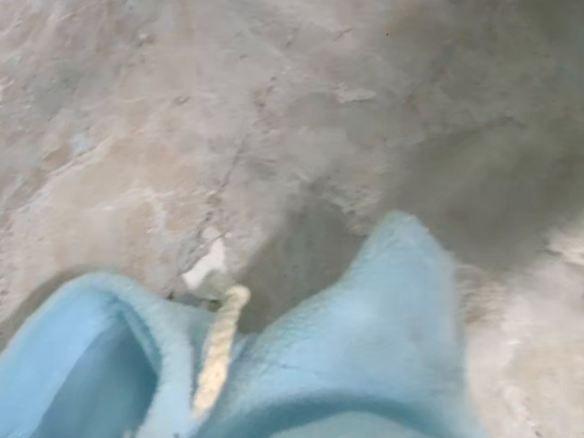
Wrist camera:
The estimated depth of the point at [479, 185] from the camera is twenty centimetres.
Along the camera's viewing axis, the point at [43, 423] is fifteen centimetres out.
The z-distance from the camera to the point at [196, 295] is eighteen centimetres.
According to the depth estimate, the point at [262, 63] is twenty-two centimetres from the camera.
